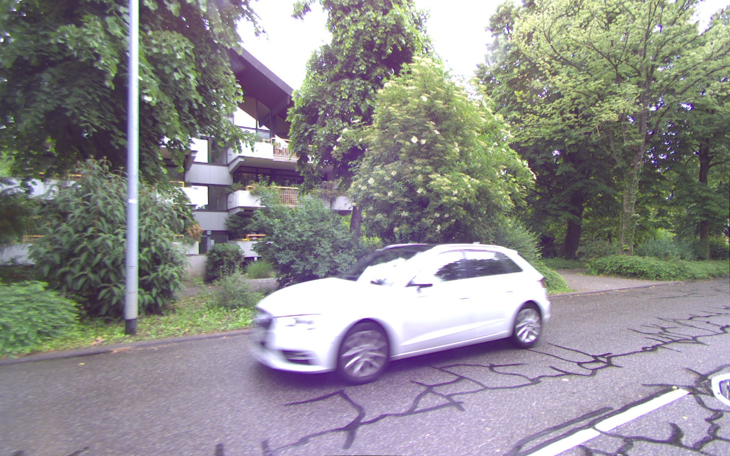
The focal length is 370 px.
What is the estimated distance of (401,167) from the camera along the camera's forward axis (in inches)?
338

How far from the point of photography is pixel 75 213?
6.17 m

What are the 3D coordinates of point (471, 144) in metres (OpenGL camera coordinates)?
(2.34, 1.88, -8.47)

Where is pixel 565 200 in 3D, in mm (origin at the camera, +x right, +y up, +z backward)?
(10298, 1499, -19527)

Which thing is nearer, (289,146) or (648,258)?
(289,146)

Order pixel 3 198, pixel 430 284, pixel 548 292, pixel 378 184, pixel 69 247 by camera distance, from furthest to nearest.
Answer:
pixel 3 198 → pixel 378 184 → pixel 69 247 → pixel 548 292 → pixel 430 284

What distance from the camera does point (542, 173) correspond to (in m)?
23.6

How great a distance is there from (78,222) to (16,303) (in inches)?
57.0

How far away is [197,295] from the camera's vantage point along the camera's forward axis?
28.1 ft

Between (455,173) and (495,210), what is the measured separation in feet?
5.06

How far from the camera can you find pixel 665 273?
50.1 ft

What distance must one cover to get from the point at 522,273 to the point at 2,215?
14.5 meters

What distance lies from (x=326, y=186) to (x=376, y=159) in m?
13.3

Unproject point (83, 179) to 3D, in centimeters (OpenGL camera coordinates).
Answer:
(-492, 86, -648)

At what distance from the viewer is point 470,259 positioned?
200 inches

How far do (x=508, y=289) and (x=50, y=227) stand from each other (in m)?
7.16

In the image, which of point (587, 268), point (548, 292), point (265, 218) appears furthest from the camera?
point (587, 268)

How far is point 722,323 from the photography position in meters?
6.55

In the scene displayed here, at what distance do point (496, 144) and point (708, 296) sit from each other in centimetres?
705

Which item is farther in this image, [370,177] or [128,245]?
[370,177]

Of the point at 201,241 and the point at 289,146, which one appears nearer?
the point at 289,146

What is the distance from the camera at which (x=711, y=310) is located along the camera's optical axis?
304 inches

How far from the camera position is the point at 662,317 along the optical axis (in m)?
6.94
